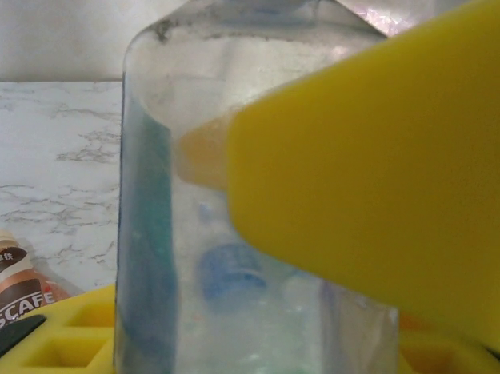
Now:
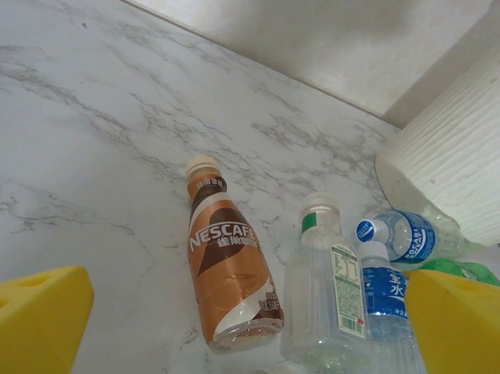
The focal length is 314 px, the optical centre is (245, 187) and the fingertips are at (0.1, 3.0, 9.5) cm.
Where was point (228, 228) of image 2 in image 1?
[13, 309]
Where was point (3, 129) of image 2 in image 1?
out of view
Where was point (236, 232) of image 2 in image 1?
[24, 309]
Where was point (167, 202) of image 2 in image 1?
out of view
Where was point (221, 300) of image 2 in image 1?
out of view
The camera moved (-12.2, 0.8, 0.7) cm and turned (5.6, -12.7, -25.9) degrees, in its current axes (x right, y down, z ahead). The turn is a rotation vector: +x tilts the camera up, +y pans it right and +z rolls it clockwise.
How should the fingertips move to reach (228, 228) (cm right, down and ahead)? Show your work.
In image 1: (13, 309)
Lens distortion: small
Without the rotation = (13, 309) rotated by (-5.6, 12.7, 25.9) degrees = (70, 237)
Parallax in x = 70 − 228 = -158 px
Pixels from centre = 70 − 245 = -175 px
Depth = (focal length × move right − pixels from centre × move ahead) ÷ parallax = (314 × (-12.2) − (-175) × 0.7) ÷ (-158) = (-3830.8 − (-122.5)) ÷ (-158) = -3708.3 ÷ (-158) = 23.5 cm
Right of the camera = (x − centre x) × depth ÷ focal length = (228 − 245) × 23.5 ÷ 314 = -1.3 cm
Down from the camera = (y − centre y) × depth ÷ focal length = (228 − 187) × 23.5 ÷ 314 = 3.1 cm
From the fingertips = (right, down, depth) − fingertips = (-1.3, 3.1, 23.5) − (0.1, 3.0, 9.5) = (-1.4, 0.1, 14.0) cm
Between the fingers? no
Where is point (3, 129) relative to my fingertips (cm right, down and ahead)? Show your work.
In image 1: out of view, so can't triangulate
Depth ≈ 24.5 cm
Right of the camera ≈ -19.1 cm
Down from the camera ≈ -4.5 cm
From the fingertips = (right, down, depth) − fingertips = (-19.1, -4.5, 24.5) − (0.1, 3.0, 9.5) = (-19.2, -7.5, 15.0) cm
Between the fingers? no
